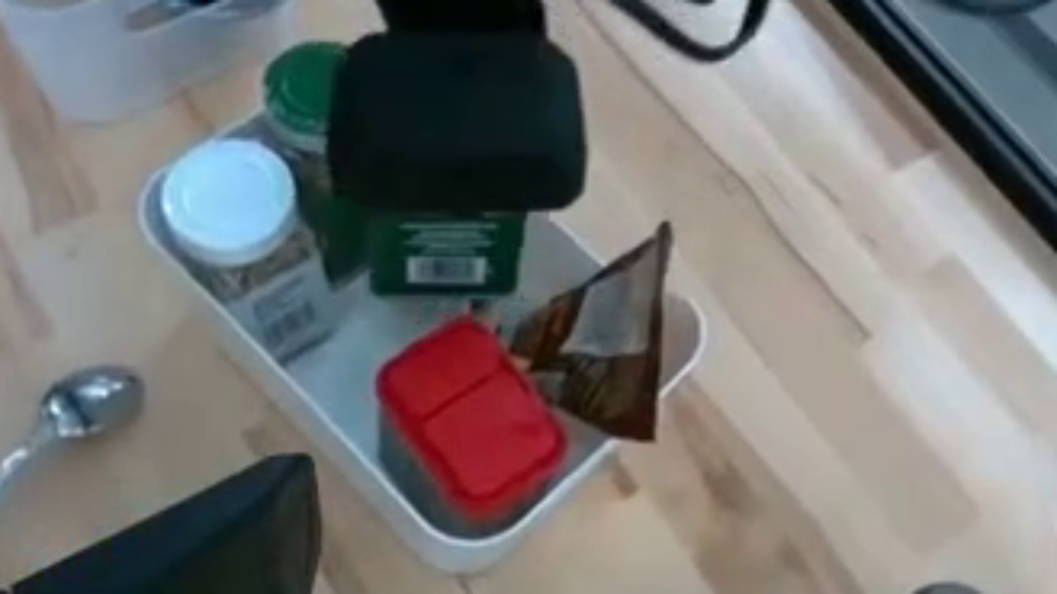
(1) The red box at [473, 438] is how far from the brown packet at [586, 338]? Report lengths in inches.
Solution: 3 inches
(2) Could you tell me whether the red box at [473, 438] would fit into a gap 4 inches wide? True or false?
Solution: True
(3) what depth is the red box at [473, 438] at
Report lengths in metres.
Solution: 0.36 metres
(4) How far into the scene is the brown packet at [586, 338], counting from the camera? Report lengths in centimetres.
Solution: 42 centimetres
